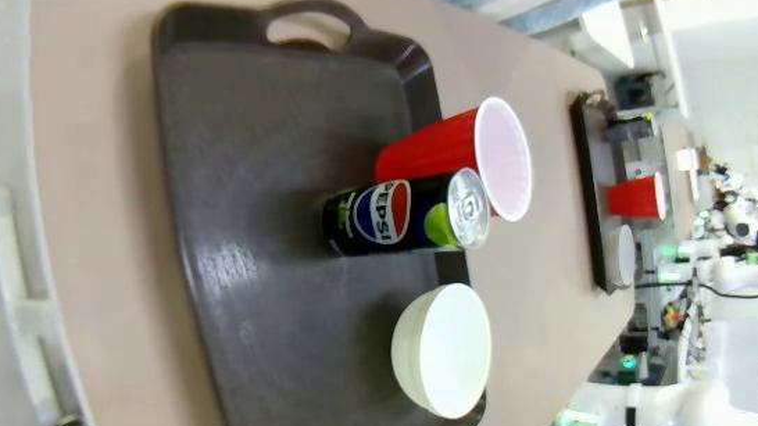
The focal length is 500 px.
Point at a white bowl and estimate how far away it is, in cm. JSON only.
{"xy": [442, 346], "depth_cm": 39.8}
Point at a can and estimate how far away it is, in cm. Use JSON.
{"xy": [442, 211], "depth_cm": 29.6}
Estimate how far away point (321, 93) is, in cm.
37.5
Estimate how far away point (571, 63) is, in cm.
90.8
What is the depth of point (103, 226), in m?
0.239
